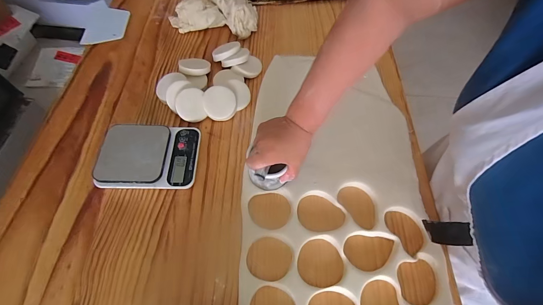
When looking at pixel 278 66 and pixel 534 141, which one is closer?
pixel 534 141

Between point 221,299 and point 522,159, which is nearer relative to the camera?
point 522,159

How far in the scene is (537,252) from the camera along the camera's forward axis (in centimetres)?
19.1

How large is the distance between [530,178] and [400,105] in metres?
0.427

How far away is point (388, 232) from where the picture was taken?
1.483 feet

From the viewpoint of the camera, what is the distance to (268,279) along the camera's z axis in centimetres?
41.3

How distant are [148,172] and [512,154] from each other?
0.481 metres

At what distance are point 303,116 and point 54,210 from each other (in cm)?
45.7

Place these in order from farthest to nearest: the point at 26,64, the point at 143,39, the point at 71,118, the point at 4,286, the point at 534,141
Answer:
the point at 26,64
the point at 143,39
the point at 71,118
the point at 4,286
the point at 534,141

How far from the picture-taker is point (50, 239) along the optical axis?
1.451ft

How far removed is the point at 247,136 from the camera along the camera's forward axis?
22.22 inches

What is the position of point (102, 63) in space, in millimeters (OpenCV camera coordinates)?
(-392, -207, 624)

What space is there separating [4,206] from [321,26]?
0.779 metres

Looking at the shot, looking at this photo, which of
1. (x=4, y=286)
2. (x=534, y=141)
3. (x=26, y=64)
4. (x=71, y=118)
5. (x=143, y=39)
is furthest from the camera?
(x=26, y=64)

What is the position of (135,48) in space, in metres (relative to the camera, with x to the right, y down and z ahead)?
(-0.330, -0.250, 0.652)

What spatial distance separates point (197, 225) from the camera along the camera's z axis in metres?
0.466

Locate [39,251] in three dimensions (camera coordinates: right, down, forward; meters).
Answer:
(-0.376, 0.159, 0.436)

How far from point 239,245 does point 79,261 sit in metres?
0.258

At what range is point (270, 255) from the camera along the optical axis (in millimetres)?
430

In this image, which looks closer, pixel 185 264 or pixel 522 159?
pixel 522 159

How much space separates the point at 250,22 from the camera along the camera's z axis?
2.161 ft

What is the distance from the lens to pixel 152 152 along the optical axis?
1.633 feet

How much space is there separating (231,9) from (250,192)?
434mm
